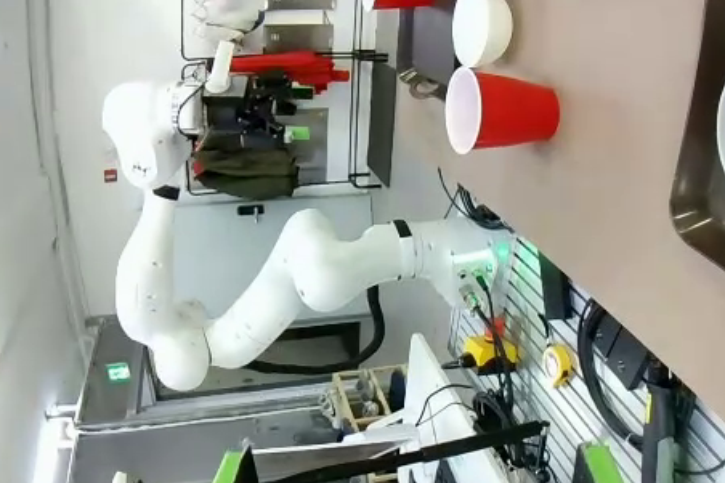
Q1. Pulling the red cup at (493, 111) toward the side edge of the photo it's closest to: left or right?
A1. right

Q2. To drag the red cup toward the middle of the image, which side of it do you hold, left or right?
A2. left

